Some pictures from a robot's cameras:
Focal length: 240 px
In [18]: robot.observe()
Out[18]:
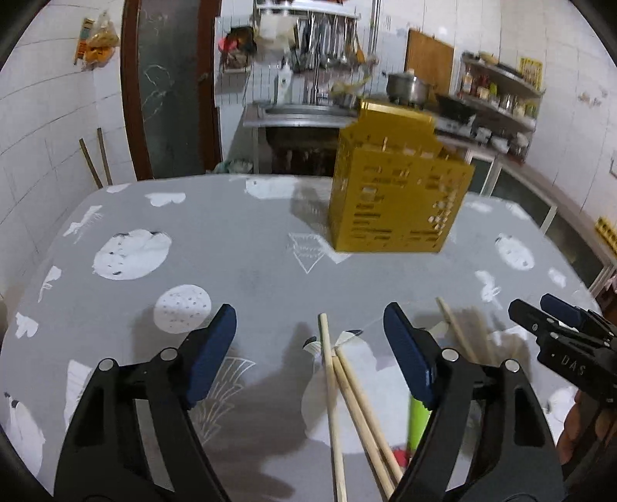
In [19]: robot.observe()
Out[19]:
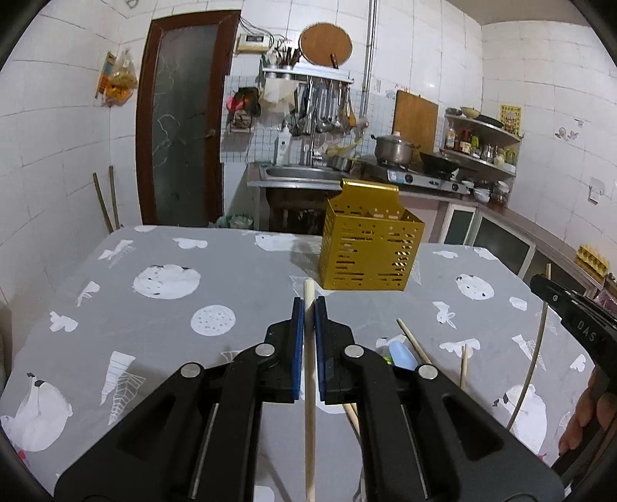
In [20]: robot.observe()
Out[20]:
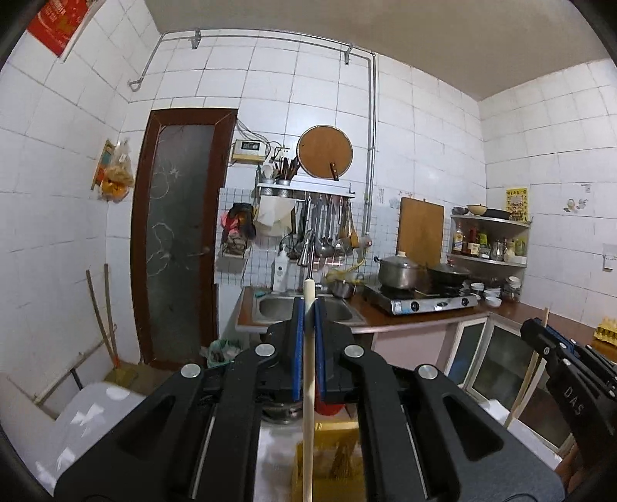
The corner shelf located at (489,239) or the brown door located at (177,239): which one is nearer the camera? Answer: the brown door
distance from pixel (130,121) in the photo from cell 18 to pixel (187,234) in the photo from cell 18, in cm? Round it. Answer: 149 cm
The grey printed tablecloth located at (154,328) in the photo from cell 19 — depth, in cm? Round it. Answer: 25 cm
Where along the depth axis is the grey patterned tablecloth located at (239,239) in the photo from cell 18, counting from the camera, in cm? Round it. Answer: 28 cm
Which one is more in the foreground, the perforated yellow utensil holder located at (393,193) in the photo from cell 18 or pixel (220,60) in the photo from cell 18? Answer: the perforated yellow utensil holder located at (393,193) in the photo from cell 18
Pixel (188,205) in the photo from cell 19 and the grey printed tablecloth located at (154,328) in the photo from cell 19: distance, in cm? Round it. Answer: 150 cm
